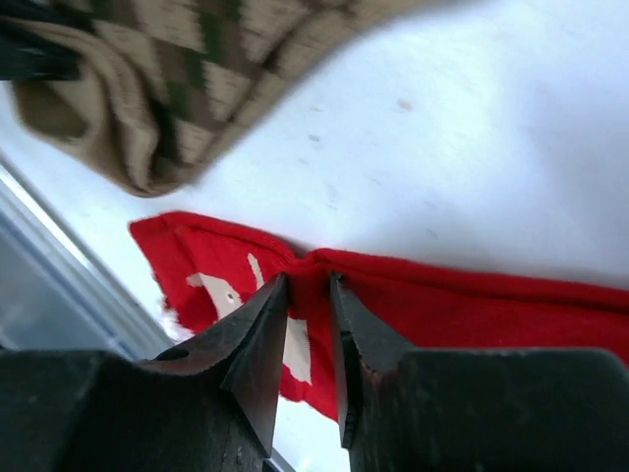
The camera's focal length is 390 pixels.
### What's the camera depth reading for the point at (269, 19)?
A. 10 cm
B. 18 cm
A. 10 cm

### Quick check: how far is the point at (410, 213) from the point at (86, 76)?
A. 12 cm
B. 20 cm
A. 12 cm

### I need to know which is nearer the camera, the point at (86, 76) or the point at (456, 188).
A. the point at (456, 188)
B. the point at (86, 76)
A. the point at (456, 188)

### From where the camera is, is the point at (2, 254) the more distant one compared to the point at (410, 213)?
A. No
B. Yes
B. Yes

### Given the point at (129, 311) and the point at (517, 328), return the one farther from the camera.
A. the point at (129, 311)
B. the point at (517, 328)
A. the point at (129, 311)

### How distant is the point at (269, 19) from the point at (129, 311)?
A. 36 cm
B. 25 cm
B. 25 cm

